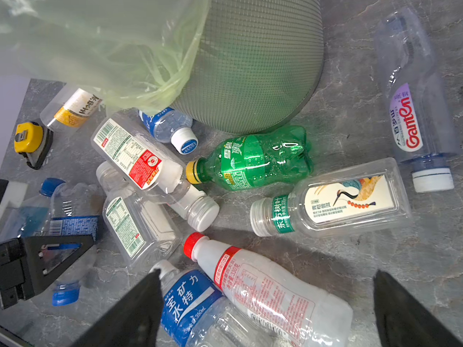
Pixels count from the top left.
Would pulling the purple-labelled bottle @ (427, 143) toward the green bottle @ (254, 160) mean dragging it to the left in the image? -> yes
A hand sweeping in sideways from the left side of the frame would come level with which one first, the green bottle @ (254, 160) or the purple-labelled bottle @ (427, 143)? -> the green bottle
Suppose the right side of the image were blacked out. Would the red-capped white bottle @ (305, 314) be hidden? -> yes
